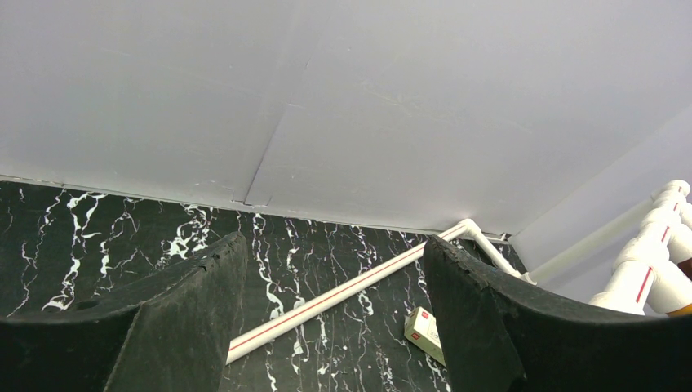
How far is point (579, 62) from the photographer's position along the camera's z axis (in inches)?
23.03

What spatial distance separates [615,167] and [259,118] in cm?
82.4

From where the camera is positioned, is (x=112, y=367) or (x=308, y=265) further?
(x=308, y=265)

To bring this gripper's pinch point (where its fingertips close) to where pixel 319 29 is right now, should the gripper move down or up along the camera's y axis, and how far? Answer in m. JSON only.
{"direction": "up", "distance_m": 0.235}

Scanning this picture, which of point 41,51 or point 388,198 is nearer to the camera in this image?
point 41,51

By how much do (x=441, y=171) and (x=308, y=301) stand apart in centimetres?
37.7

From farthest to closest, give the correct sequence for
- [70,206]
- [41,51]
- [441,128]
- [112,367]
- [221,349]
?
[441,128] > [70,206] > [41,51] > [221,349] > [112,367]

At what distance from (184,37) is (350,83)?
22.6 cm

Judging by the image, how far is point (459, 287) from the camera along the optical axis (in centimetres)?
10.6

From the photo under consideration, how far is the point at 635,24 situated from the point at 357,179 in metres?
0.512

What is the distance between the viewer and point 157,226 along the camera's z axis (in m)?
0.553

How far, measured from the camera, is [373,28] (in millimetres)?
464

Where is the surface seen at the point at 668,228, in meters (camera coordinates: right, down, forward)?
(0.369, 0.032, 0.391)

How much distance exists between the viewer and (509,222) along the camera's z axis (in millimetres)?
946

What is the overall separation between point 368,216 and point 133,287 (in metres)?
0.694

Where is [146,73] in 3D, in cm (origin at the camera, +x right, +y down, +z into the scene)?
(-24.6, -16.0, 44.4)

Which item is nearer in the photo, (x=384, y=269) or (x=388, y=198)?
(x=384, y=269)

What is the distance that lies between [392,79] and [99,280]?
0.497 metres

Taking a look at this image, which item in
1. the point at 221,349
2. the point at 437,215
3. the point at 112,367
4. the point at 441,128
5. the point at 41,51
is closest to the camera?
the point at 112,367

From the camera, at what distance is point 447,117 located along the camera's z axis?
24.14 inches

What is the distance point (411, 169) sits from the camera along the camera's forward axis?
2.281ft

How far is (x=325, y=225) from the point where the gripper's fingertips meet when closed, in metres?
0.570

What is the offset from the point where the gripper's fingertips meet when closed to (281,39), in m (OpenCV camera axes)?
(-0.071, -0.222, 0.299)

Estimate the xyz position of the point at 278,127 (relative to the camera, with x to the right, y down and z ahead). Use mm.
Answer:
(-95, -112, 549)

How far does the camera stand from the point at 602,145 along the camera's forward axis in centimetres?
77.5

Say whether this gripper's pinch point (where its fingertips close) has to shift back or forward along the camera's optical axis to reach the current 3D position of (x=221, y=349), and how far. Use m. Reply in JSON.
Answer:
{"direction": "back", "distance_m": 0.032}

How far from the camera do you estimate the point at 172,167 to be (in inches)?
22.06
